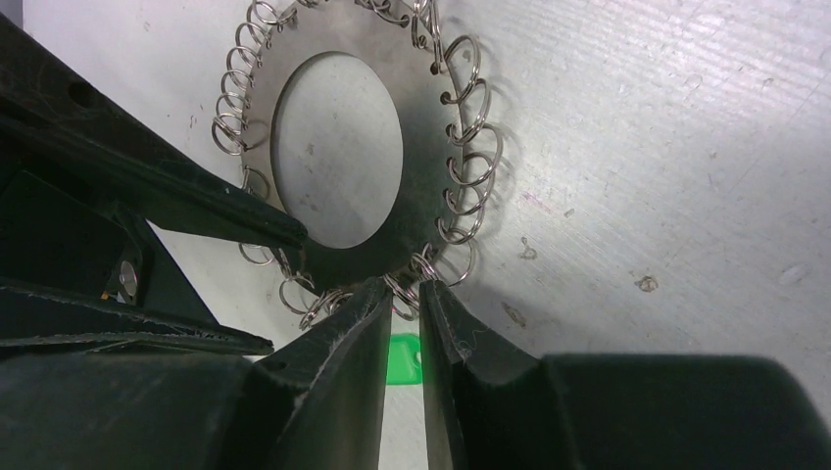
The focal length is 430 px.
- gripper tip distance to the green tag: 0.044 meters
